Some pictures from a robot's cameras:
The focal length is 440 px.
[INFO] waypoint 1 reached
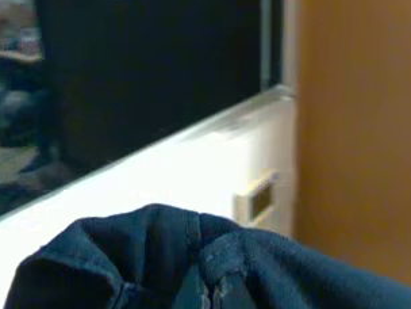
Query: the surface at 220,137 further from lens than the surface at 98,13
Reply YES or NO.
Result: YES
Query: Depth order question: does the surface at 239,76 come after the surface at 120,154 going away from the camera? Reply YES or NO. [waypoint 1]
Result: YES
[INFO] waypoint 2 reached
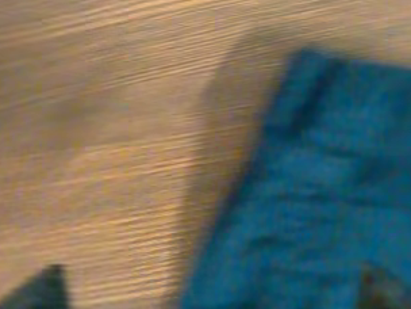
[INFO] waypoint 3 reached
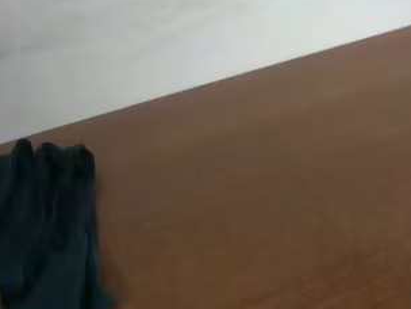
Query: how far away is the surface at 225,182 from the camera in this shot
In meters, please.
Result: ~0.427 m
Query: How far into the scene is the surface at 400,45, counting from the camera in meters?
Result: ~0.596 m
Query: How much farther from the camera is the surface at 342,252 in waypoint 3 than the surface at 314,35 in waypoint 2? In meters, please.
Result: 0.129 m
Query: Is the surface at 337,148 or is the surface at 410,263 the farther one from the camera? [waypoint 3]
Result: the surface at 337,148
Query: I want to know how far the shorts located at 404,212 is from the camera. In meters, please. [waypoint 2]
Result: ~0.185 m
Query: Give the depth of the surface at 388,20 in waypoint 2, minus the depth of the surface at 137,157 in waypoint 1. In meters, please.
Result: -0.420 m
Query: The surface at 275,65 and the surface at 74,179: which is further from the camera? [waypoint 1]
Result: the surface at 275,65
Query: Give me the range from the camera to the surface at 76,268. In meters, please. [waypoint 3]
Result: ~0.339 m
